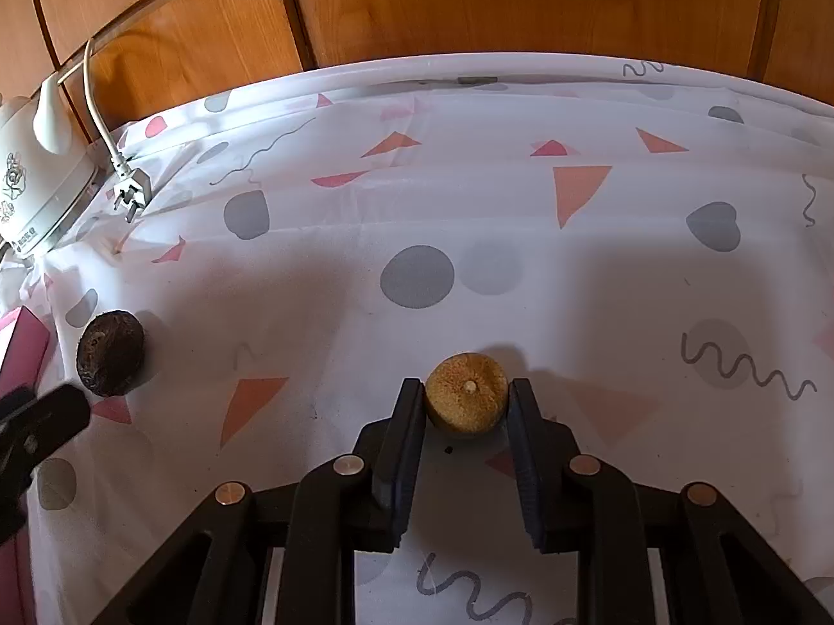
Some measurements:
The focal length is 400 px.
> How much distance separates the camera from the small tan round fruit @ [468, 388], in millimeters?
Around 110 mm.
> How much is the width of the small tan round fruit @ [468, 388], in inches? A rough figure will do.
Probably around 1 in.
